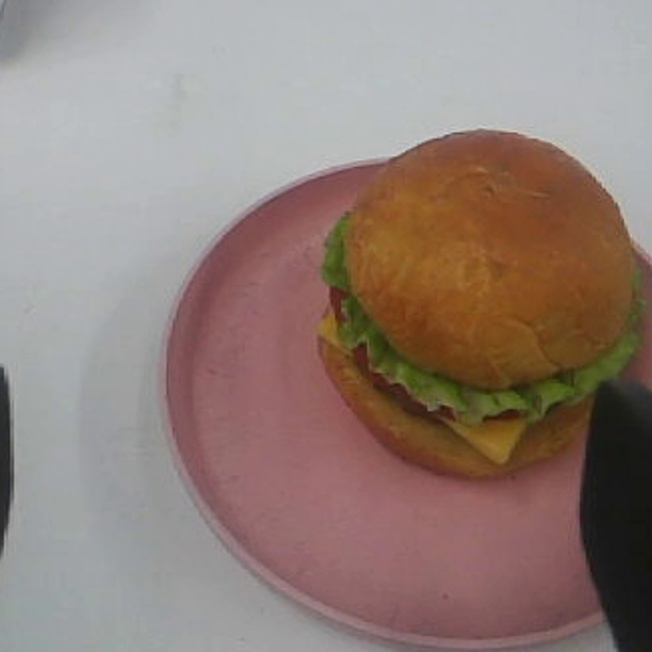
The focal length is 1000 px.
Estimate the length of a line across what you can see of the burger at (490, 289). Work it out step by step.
Real size ≈ 11.7 cm
Edge pixels: (362, 419), (597, 183)
Apparent size = √((597 − 362)² + (419 − 183)²) = 333 px
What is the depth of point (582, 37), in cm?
53.7
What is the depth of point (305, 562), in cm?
34.0
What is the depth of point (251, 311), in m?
0.408
